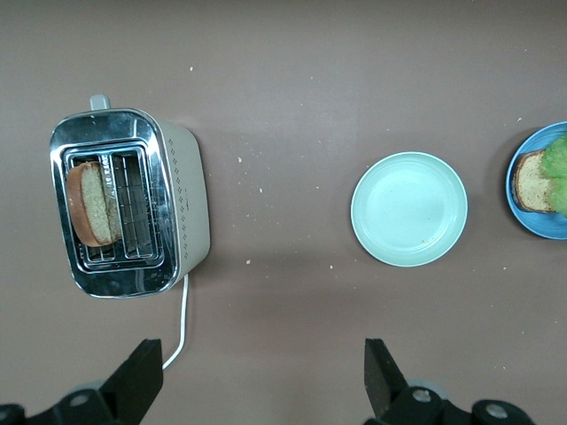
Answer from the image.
closer to viewer the toaster at 148,157 vs the blue plate at 408,207:
toaster
the blue plate at 408,207 width, estimated (inches):
7.8
the bread slice at 93,210 size along longest axis (inches):
4.0
the bread slice at 93,210 ↔ the toaster at 148,157 distance (inches):
3.6
